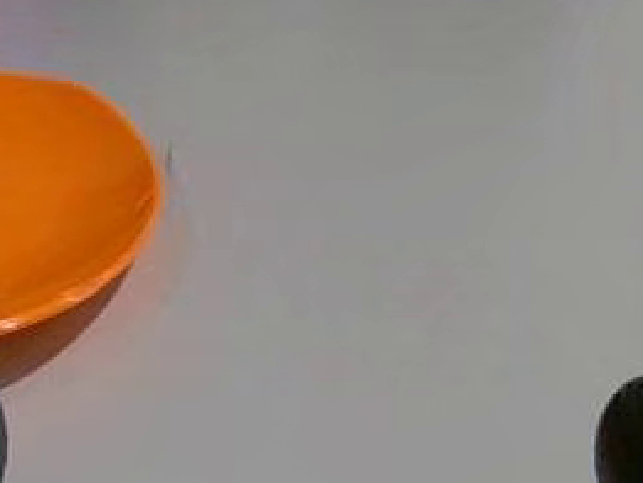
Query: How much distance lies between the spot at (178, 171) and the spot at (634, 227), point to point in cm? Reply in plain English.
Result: The direct distance between the spot at (178, 171) and the spot at (634, 227) works out to 17.0 centimeters.
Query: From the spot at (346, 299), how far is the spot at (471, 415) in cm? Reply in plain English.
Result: Between the spot at (346, 299) and the spot at (471, 415), the distance is 6.5 centimeters.
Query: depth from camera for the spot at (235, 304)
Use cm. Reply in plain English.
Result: From where the picture was taken, the spot at (235, 304) is about 29.5 centimeters away.
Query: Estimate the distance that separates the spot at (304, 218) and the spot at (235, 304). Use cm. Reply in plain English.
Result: The actual distance between the spot at (304, 218) and the spot at (235, 304) is close to 6.9 centimeters.
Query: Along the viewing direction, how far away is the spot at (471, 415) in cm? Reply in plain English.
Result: The range from the camera to the spot at (471, 415) is 25.2 centimeters.
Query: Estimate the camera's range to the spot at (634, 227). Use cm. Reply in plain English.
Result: The depth of the spot at (634, 227) is 37.0 centimeters.
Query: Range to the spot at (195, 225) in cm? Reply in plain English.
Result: The depth at the spot at (195, 225) is 34.4 centimeters.
